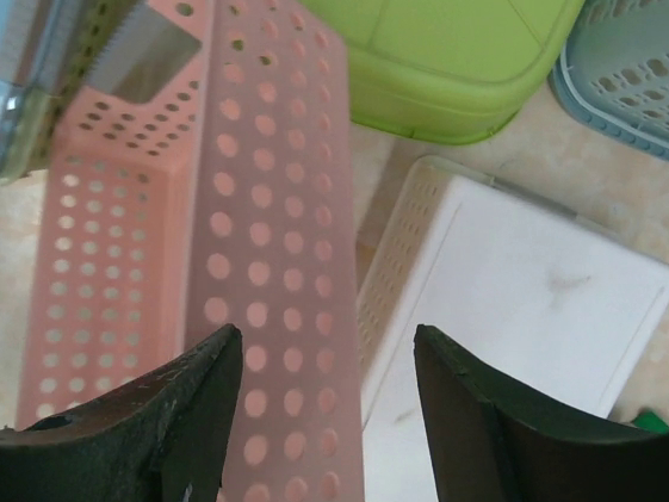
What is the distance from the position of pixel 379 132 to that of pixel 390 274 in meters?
0.114

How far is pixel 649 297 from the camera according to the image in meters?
0.328

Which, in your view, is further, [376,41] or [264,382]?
[376,41]

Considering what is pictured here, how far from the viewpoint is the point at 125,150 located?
12.15 inches

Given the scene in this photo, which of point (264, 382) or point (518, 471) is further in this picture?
point (264, 382)

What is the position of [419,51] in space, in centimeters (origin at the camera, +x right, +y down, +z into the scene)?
(5.2, -12.1, 28.7)

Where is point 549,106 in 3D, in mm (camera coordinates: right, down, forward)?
(174, -117, 379)

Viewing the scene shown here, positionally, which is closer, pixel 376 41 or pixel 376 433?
pixel 376 41

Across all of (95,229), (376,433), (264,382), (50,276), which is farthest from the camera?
(376,433)

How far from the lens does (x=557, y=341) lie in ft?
1.080

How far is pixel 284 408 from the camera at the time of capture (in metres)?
0.159

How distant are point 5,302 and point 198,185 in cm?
31.7

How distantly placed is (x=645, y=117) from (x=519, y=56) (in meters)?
0.146

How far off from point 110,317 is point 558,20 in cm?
33.3

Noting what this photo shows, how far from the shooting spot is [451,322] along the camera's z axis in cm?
32.0

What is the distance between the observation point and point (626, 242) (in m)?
0.408

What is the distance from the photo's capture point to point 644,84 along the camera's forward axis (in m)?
0.319

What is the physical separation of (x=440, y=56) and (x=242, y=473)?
0.256 m

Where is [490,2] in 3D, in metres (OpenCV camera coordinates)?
(0.094, -0.150, 0.285)

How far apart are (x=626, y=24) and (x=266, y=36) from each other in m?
0.252

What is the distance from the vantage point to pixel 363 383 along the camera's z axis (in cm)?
33.0

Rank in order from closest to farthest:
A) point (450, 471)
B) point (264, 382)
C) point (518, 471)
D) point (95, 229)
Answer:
1. point (518, 471)
2. point (450, 471)
3. point (264, 382)
4. point (95, 229)

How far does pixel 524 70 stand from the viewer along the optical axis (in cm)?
29.4
